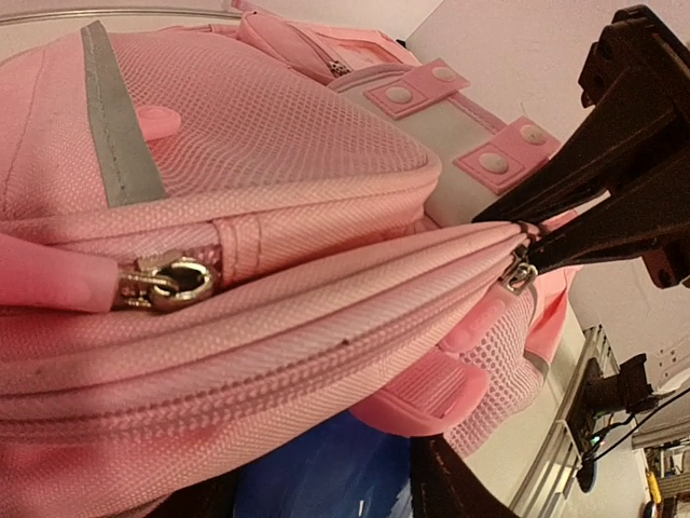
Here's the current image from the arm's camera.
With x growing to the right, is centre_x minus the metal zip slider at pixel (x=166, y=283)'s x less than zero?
No
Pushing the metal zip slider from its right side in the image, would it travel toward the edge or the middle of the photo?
The edge
